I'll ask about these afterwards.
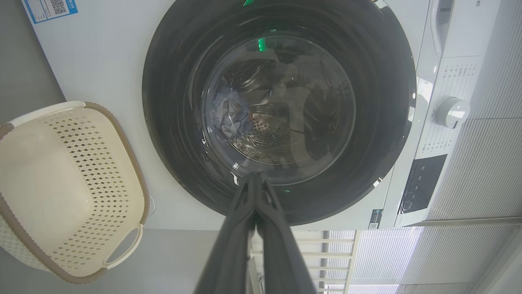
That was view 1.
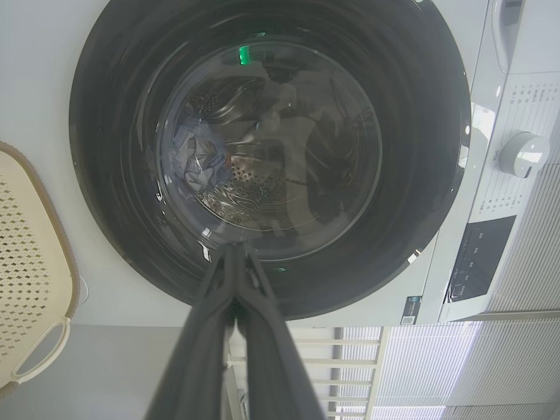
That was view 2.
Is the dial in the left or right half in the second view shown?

right

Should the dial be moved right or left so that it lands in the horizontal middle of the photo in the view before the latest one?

left

